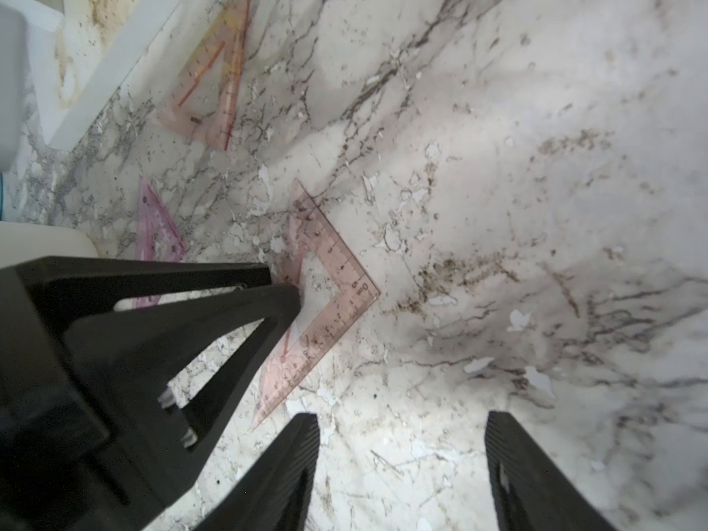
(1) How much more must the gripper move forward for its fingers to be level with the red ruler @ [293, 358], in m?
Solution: approximately 0.055 metres
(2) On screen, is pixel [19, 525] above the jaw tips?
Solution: no
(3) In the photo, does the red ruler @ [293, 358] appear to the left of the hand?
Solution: yes
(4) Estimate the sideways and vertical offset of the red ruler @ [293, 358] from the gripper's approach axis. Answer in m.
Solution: left by 0.054 metres, down by 0.023 metres
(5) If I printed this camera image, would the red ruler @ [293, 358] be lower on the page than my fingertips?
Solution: no
